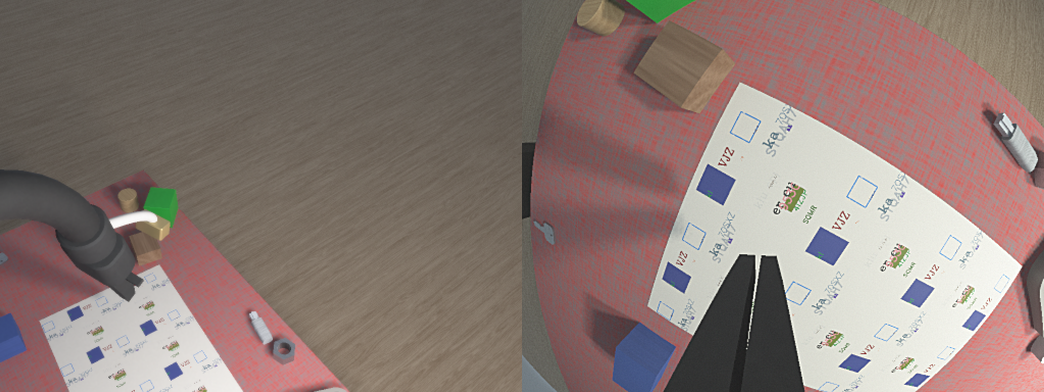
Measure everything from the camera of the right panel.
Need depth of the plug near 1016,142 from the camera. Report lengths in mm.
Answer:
Around 122 millimeters.
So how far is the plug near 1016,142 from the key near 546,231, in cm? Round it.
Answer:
Around 47 centimeters.
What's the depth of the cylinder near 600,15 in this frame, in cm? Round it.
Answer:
Around 12 centimeters.
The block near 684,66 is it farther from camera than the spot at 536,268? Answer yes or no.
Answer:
No.
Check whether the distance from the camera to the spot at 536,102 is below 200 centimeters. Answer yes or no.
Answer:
Yes.
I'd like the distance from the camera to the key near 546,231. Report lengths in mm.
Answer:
Around 193 millimeters.
